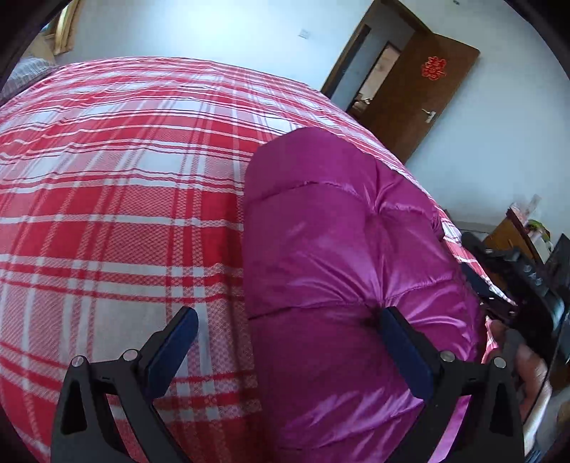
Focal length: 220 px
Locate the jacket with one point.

338,249

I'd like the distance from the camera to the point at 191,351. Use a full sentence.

The picture puts the point at 191,351 at a depth of 99 millimetres.

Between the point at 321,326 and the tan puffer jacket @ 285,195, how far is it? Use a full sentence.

I can't find the tan puffer jacket in this picture.

